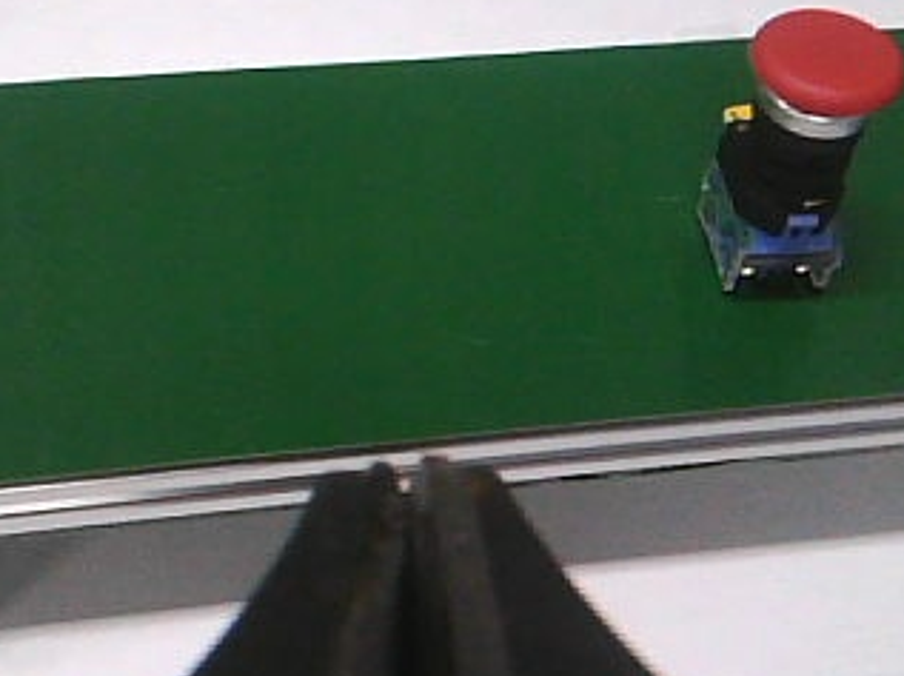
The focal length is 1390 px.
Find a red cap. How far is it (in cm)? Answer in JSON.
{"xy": [822, 61], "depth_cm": 34.5}
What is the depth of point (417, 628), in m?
0.103
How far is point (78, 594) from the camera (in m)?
0.394
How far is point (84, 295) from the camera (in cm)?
37.9
